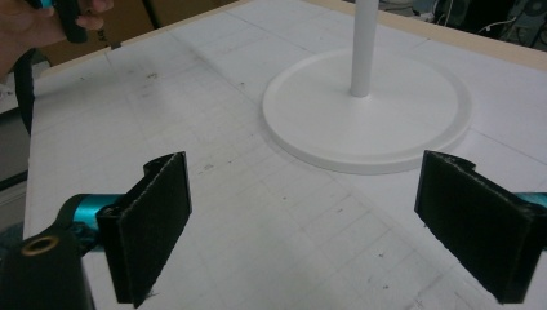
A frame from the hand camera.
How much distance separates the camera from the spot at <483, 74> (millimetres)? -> 305
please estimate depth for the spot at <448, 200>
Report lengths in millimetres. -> 85
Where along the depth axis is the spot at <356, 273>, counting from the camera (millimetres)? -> 177
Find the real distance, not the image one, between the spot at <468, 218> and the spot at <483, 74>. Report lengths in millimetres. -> 307
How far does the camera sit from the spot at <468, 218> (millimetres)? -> 77
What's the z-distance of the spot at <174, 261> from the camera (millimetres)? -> 201
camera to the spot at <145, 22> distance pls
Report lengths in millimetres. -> 1727
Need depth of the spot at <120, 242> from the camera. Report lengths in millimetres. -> 62
